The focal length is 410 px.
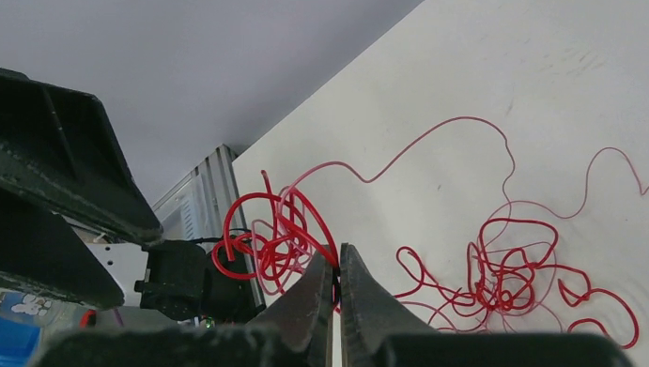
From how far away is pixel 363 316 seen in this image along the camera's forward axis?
80mm

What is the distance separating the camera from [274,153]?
2.201ft

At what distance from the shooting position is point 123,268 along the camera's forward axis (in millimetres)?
464

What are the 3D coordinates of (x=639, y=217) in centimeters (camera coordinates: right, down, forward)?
(27.2, 2.9, 33.6)

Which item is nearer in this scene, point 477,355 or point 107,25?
point 477,355

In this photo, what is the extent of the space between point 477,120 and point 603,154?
5.46 inches

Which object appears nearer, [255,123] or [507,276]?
[507,276]

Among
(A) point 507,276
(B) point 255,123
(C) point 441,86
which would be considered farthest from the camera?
(B) point 255,123

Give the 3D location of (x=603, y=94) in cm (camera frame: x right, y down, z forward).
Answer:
(28.2, -9.0, 40.0)

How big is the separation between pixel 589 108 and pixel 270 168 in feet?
1.455

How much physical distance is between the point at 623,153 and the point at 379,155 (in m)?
0.268

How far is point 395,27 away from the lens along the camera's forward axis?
636 millimetres

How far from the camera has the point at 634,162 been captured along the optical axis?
356 mm

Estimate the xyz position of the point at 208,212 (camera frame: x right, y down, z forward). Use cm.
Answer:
(-20.1, 5.1, 70.8)

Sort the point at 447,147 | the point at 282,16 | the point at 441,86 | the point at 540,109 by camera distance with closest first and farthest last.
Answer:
the point at 540,109 < the point at 447,147 < the point at 441,86 < the point at 282,16

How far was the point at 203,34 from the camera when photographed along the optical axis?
0.620m

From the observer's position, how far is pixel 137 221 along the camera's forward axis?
0.179m

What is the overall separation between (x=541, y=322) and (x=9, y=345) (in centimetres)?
127.0

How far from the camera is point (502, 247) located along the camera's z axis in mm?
392

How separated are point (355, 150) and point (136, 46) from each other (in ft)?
1.154

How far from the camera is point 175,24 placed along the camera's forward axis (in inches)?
23.61

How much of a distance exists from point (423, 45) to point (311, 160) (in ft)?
0.755

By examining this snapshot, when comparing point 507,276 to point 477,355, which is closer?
point 477,355
